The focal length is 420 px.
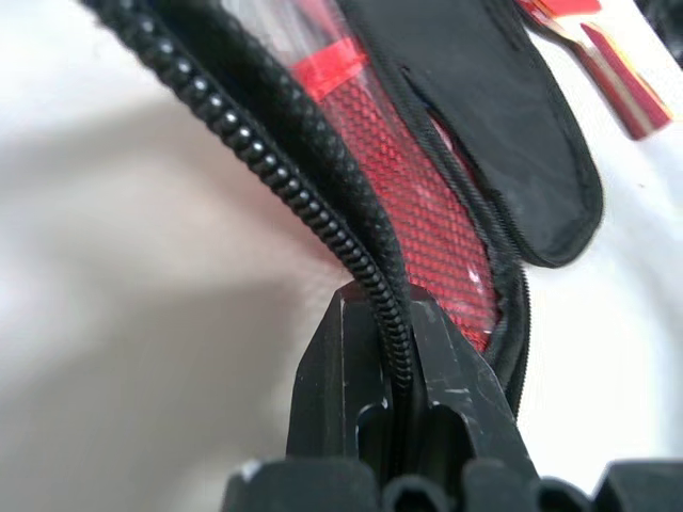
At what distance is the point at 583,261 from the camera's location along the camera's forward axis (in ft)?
0.776

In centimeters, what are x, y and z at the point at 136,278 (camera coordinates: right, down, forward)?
(-5.6, 0.6, 11.3)

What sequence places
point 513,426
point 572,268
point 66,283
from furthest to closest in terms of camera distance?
point 572,268
point 66,283
point 513,426

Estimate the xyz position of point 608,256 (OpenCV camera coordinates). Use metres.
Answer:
(0.164, -0.001, 0.257)

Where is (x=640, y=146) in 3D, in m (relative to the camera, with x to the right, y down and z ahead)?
(0.247, -0.092, 0.344)

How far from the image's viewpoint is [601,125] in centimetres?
32.6

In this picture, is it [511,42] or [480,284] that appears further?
[511,42]

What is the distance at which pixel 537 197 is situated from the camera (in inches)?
8.97

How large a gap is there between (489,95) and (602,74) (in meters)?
0.151

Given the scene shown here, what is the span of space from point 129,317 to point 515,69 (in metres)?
0.268

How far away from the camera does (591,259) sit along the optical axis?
0.795ft

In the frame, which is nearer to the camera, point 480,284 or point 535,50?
point 480,284

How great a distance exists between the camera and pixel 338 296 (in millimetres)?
77

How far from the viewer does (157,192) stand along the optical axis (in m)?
0.125

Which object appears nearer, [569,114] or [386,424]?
[386,424]

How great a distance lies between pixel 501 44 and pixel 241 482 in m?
0.290

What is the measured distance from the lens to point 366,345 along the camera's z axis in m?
0.066

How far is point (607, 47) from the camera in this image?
1.098 feet

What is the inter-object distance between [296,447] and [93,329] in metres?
0.073

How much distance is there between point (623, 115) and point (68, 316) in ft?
1.316

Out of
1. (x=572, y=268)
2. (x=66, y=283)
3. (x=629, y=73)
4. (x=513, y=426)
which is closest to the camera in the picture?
(x=513, y=426)

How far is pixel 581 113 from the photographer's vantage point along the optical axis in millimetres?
319
